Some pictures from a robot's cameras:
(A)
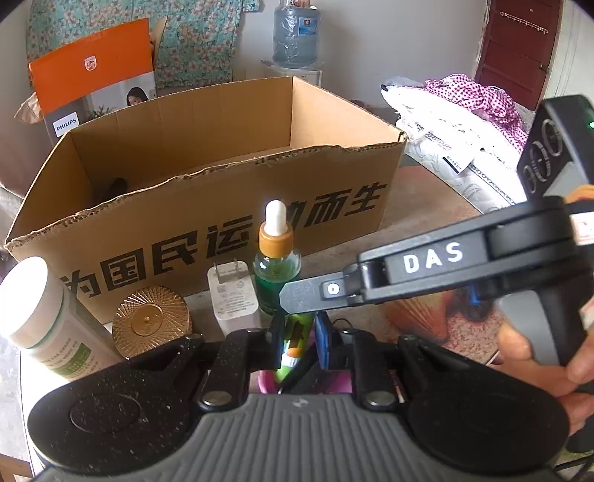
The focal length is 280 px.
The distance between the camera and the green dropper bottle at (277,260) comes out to 17.5cm.
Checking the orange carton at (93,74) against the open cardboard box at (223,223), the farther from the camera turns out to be the orange carton.
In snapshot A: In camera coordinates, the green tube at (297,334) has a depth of 15.6cm.
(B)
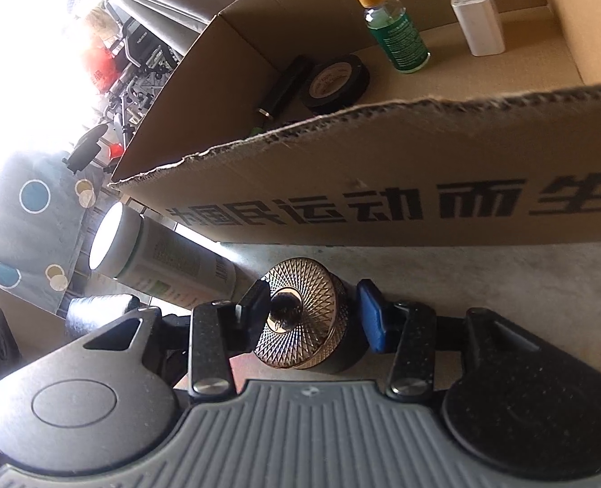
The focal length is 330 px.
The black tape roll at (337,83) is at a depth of 28.1cm.
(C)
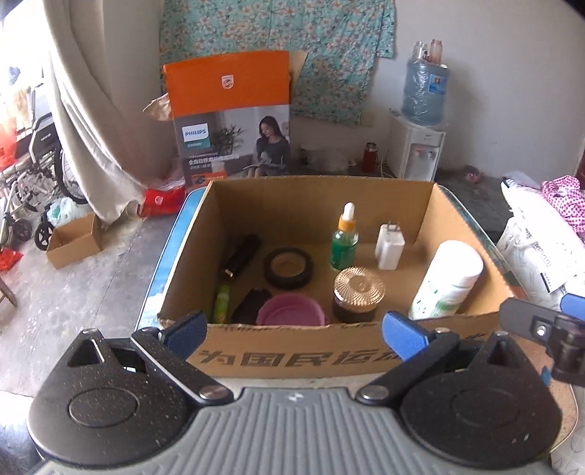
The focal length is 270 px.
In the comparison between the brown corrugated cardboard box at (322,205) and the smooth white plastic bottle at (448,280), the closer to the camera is the smooth white plastic bottle.
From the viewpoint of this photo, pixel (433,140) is 137.8cm away.
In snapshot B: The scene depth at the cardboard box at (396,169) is 10.8cm.
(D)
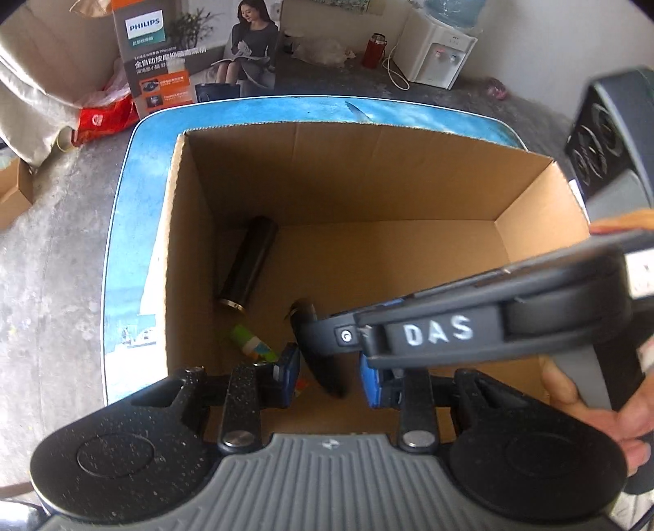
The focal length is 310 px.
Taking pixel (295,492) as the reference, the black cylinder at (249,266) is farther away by 18.6cm.
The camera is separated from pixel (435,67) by 115.7cm.
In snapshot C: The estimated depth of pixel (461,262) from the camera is 23.3cm.
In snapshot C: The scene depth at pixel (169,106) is 83.2cm.
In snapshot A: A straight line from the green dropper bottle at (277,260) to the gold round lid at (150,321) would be 9.3cm long.
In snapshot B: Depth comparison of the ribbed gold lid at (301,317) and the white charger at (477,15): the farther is the white charger.
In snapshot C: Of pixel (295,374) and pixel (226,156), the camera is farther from pixel (226,156).
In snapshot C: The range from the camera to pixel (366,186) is 35.7cm.
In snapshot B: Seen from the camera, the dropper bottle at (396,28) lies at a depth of 20.4cm.
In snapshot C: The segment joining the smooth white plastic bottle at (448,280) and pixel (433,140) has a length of 149.0cm.
